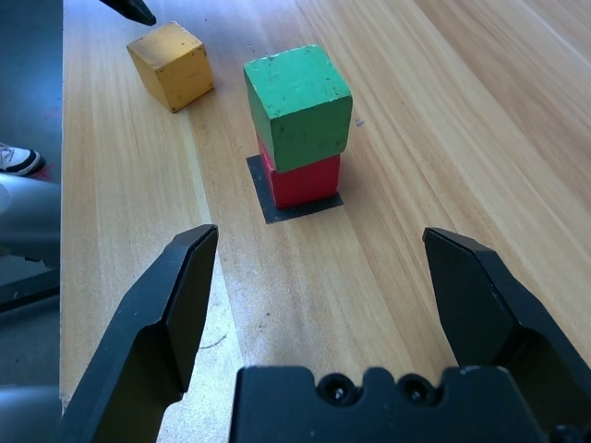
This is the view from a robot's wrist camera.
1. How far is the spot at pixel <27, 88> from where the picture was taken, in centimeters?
approximately 145.8 cm
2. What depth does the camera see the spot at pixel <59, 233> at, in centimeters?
approximately 42.0 cm
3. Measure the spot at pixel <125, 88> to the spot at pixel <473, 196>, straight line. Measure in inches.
approximately 10.4 in
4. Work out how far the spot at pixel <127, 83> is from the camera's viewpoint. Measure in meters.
approximately 0.286 m
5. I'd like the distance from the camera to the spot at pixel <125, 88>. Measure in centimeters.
approximately 28.3 cm
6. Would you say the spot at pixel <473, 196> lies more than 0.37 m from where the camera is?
no
